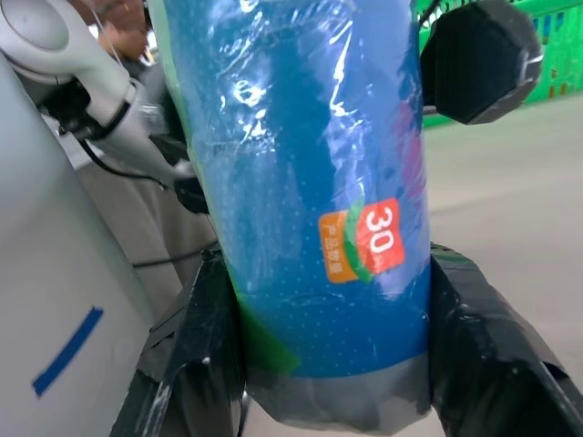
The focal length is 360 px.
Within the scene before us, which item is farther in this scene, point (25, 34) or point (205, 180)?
point (25, 34)

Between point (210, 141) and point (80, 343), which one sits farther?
point (80, 343)

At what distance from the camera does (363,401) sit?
68 millimetres

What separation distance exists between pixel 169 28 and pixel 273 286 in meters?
0.047

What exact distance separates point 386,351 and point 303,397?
1.9 centimetres

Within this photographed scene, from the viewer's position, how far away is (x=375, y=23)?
0.183ft

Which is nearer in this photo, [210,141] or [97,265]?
[210,141]

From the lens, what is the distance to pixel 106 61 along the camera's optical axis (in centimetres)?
27.8

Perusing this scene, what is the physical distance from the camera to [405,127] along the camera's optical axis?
0.061 meters

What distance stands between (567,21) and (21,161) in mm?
551

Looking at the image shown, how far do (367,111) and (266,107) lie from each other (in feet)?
0.053

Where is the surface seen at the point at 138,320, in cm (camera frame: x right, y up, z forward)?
(-10.3, -7.2, 25.0)

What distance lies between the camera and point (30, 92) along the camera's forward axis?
0.258 metres

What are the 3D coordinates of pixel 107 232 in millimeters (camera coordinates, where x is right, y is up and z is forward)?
(-123, -10, 245)

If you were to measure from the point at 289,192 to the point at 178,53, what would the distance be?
3.0 cm

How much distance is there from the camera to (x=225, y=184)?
0.063 m

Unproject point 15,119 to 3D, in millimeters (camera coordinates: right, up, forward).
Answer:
(-150, 55, 197)

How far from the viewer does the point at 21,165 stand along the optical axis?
19.2cm

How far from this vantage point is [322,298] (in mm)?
62

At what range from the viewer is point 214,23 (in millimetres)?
56

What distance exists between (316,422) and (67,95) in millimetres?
301
